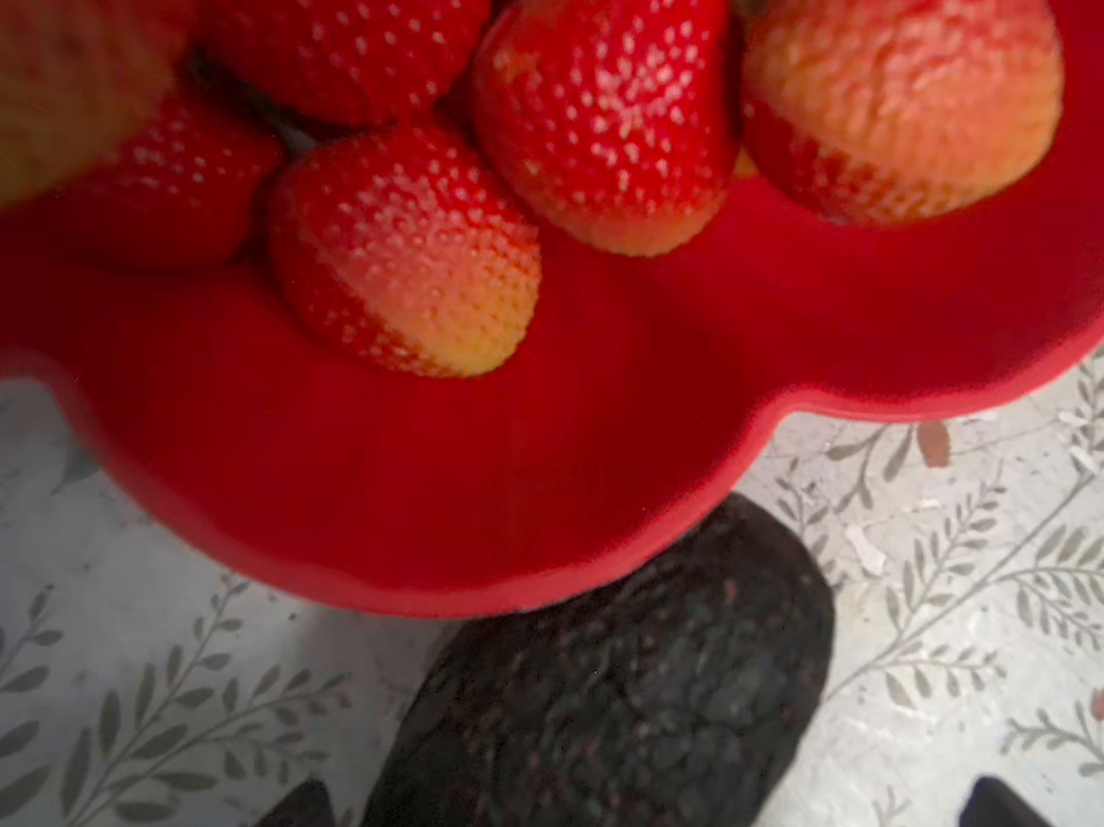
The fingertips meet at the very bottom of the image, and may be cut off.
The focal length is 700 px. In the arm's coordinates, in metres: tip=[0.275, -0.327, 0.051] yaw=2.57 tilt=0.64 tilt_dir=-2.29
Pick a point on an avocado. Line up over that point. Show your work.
Avocado: pixel (587, 768)
Going straight down, the gripper lands at: (639, 824)
Gap right in the picture ~ -0.008 m
Gap up in the picture ~ 0.010 m
Picture right, in the arm's axes = (cos(yaw), sin(yaw)) = (cos(2.57), sin(2.57)) = (-0.841, 0.541)
Picture up, in the arm's axes = (-sin(yaw), cos(yaw)) = (-0.541, -0.841)
Move = gap right * picture right + gap up * picture up = -0.008 * (-0.841, 0.541) + 0.010 * (-0.541, -0.841) = (0.001, -0.013) m
Target = tip + move = (0.275, -0.327) + (0.001, -0.013) = (0.276, -0.340) m
Distance to move = sqrt(0.001**2 + (-0.013)**2) = 0.013 m
Lined up before the move (within 0.02 m)? 0.013 < 0.02, so yes
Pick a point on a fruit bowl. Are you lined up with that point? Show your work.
Fruit bowl: pixel (406, 490)
Going straight down, the gripper lands at: (639, 824)
Gap right in the picture ~ -0.031 m
Gap up in the picture ~ 0.042 m
Picture right, in the arm's axes = (cos(yaw), sin(yaw)) = (cos(2.57), sin(2.57)) = (-0.841, 0.541)
Picture up, in the arm's axes = (-sin(yaw), cos(yaw)) = (-0.541, -0.841)
Move = gap right * picture right + gap up * picture up = -0.031 * (-0.841, 0.541) + 0.042 * (-0.541, -0.841) = (0.003, -0.052) m
Target = tip + move = (0.275, -0.327) + (0.003, -0.052) = (0.278, -0.379) m
Distance to move = sqrt(0.003**2 + (-0.052)**2) = 0.052 m
Lined up (within 0.02 m)? 0.052 >= 0.02, so no
